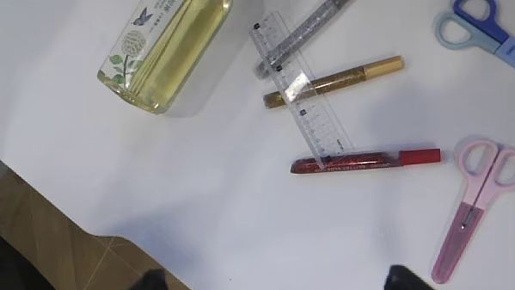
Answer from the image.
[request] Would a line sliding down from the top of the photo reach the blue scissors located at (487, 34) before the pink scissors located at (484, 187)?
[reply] yes
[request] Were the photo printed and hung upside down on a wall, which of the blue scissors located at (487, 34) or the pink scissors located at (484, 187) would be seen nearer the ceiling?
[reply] the pink scissors
